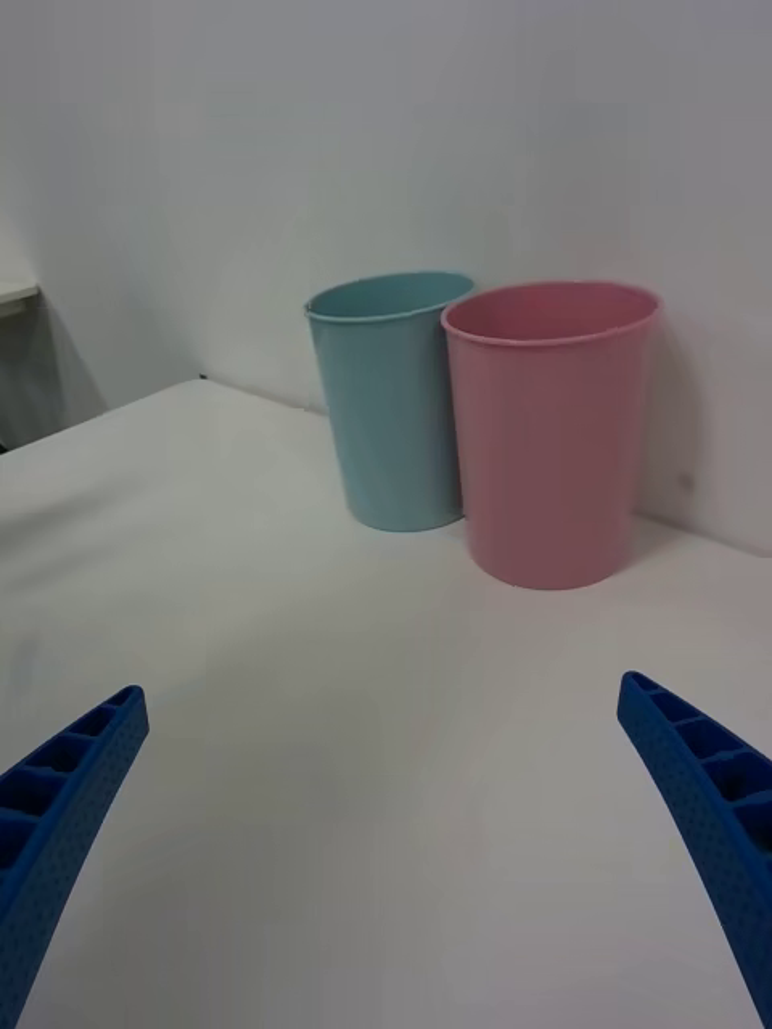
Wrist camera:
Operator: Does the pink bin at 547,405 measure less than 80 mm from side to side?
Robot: no
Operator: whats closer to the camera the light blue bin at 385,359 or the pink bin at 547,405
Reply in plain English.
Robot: The pink bin, it seems.
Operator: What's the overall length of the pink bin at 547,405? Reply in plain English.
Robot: Looks like 262 mm.
